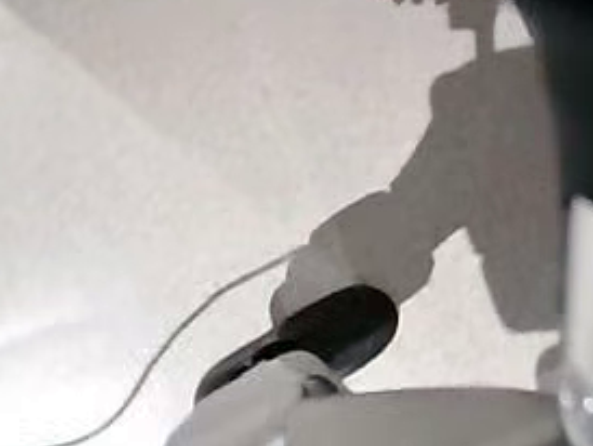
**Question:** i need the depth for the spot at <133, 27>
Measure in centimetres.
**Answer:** around 70.5 centimetres

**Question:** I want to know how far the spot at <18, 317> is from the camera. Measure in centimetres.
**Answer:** around 64.6 centimetres

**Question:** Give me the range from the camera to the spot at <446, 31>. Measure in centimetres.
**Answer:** around 71.5 centimetres

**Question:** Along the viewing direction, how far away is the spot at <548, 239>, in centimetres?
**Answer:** around 67.5 centimetres

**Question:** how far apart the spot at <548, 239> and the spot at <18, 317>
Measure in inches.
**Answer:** around 20.7 inches

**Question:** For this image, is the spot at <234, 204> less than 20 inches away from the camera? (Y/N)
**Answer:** N

